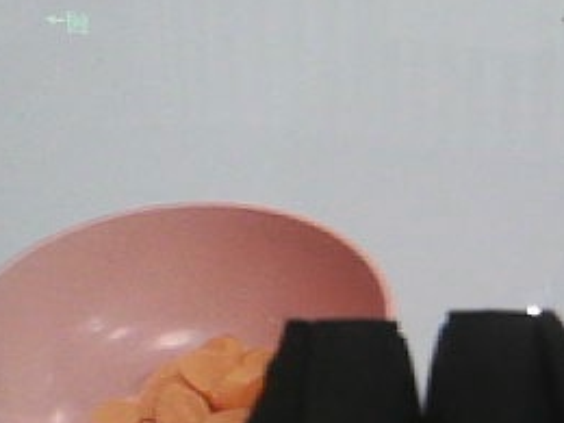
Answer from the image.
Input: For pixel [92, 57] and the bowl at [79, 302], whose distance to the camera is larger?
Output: pixel [92, 57]
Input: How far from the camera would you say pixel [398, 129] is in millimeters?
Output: 594 mm
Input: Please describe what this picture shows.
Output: A pink bowl holding several orange pieces rests on a pale surface, with two black gripper fingers visible at the lower right.
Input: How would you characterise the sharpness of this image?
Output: Somewhat soft and grainy.
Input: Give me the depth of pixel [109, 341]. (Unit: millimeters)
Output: 404 mm
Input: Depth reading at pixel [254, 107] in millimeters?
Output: 622 mm
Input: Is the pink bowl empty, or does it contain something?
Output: The bowl contains several orange pieces.
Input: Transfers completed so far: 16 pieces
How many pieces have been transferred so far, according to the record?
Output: 16 pieces
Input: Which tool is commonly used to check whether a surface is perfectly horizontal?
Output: A spirit level.
